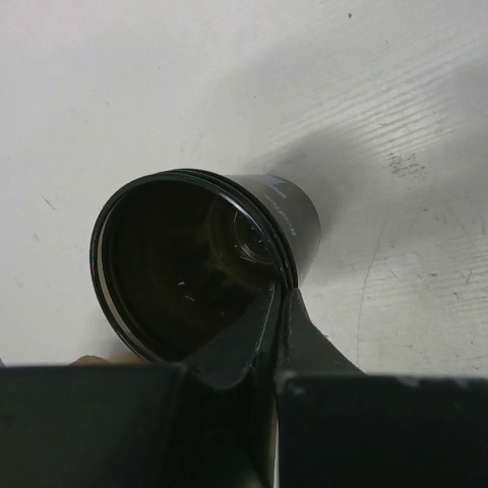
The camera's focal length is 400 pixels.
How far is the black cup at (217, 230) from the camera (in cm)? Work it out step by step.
Physical size ~ 12.3 cm
Opposite edges: (101, 306), (292, 183)
Size in pixels = sqrt((292 - 101)**2 + (306 - 183)**2) = 227 px
Distance from the camera = focal length * physical size / size in pixels = 400 * 12.3 / 227 = 21.7 cm
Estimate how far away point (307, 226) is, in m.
0.220
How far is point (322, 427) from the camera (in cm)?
3.0
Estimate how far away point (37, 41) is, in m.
0.294
